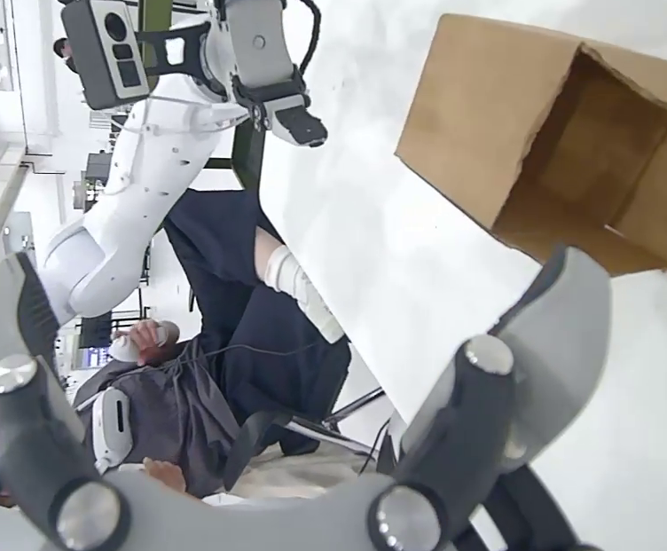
Seen from the camera, point (260, 76) lies at a depth of 10 in.
Seen from the camera, point (243, 251) lies at a depth of 31 in.
Seen from the camera, point (459, 129) lies at a depth of 8 in.
